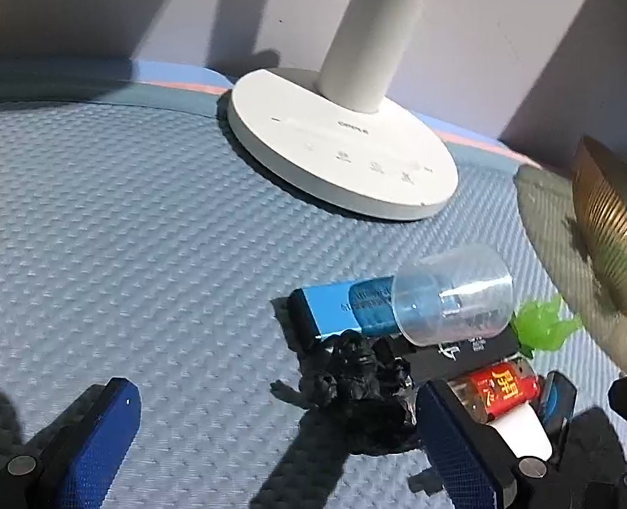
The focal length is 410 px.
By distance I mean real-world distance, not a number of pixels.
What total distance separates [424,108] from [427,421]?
335mm

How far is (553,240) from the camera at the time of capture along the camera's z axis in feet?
0.948

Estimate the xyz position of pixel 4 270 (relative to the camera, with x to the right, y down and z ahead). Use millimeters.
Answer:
(-114, 5, 118)

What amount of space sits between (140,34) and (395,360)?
0.287 m

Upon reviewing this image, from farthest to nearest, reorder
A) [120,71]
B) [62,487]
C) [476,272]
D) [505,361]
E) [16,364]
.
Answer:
[120,71] → [505,361] → [476,272] → [16,364] → [62,487]

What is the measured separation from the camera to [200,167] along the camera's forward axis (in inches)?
7.57

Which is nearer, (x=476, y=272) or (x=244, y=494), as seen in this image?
(x=244, y=494)

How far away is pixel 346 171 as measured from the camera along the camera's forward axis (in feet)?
0.680

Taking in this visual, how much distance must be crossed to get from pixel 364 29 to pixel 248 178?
128 millimetres

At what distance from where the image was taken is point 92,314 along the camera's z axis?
0.124m

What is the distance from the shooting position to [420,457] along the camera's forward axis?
134 millimetres

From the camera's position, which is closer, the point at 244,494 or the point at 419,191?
the point at 244,494

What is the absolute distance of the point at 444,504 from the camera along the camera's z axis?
0.123 meters

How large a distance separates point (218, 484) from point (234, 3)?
30.5 centimetres

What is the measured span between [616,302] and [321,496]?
0.962ft

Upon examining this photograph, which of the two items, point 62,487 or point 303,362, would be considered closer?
point 62,487

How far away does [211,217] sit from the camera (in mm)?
173

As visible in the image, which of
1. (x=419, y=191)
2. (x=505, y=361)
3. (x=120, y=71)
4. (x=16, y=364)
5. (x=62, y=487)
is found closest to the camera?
(x=62, y=487)

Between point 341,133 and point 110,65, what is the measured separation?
181 millimetres

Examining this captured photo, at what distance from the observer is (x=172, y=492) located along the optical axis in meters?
0.098

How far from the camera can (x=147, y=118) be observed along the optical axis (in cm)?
20.4

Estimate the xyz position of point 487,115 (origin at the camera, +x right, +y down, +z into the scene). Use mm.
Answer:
(190, -151, 392)

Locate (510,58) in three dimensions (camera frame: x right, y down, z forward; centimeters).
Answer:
(20.2, -19.7, 33.8)
